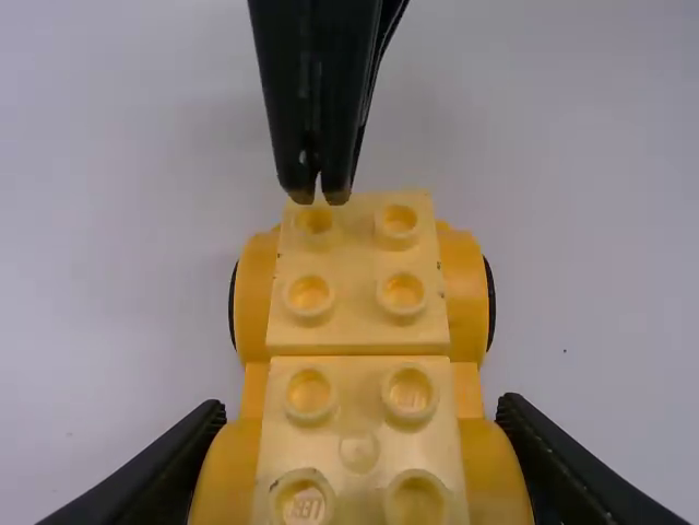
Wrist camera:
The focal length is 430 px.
Prompt: wrist camera vertical offset from the gripper axis to the yellow car at (359, 275)
Reply in plain English.
Response: Moving 1.4 inches up aligns it.

